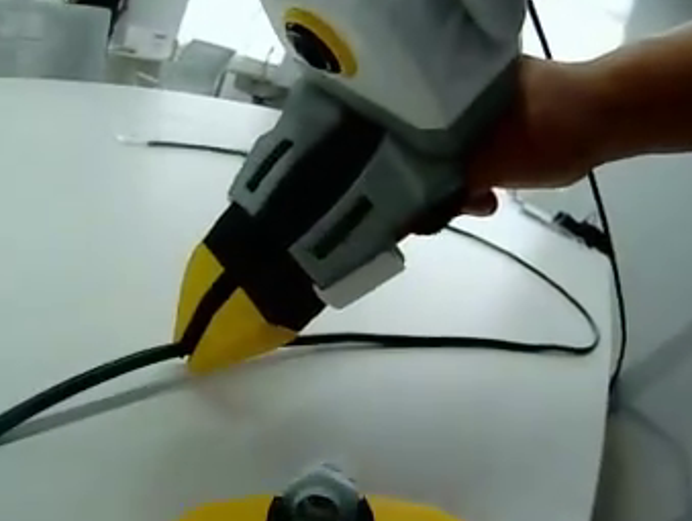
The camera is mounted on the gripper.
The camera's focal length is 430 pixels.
I'm trying to figure out if the point at (384, 278) or the spot @ (321, 501) is closer to the camera. Which?
Answer:
The spot @ (321, 501)
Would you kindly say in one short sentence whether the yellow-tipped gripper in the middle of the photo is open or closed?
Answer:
The yellow-tipped gripper is closed.
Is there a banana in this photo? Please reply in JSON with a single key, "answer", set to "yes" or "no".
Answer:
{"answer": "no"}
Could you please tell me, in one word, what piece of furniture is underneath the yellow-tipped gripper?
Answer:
Table
